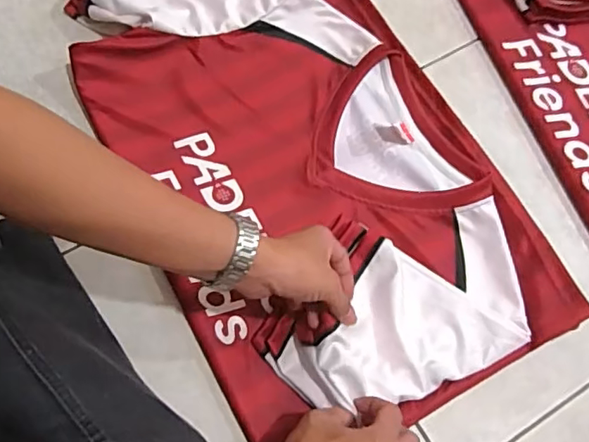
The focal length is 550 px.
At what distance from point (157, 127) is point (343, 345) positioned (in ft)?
1.071

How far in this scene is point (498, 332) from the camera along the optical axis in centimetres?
58.0

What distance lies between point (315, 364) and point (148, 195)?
0.782 feet

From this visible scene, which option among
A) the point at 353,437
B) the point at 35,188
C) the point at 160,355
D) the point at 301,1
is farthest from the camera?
the point at 301,1

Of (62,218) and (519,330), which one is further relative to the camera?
(519,330)

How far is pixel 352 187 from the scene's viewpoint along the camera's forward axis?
635 millimetres

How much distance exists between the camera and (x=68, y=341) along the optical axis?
0.482 m

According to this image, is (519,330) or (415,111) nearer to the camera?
(519,330)

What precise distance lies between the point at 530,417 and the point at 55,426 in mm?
452

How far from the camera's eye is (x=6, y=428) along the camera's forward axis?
424 millimetres

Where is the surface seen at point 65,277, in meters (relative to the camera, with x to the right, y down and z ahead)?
(-0.236, 0.058, 0.553)

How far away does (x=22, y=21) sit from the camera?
2.177ft

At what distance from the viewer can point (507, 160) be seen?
67.6cm

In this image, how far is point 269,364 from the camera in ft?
1.813

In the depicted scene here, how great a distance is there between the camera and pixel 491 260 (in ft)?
2.002

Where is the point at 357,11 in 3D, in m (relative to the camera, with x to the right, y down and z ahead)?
(0.079, -0.264, 0.704)

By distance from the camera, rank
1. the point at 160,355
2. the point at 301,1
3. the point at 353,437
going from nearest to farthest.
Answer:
the point at 353,437, the point at 160,355, the point at 301,1

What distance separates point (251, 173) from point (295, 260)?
189mm

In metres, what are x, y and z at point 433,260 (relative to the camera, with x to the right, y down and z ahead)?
(0.151, 0.043, 0.619)

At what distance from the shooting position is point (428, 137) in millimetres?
653

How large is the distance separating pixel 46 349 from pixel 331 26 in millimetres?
494

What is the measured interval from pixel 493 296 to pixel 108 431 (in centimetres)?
40.3

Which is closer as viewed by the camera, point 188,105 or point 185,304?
point 185,304
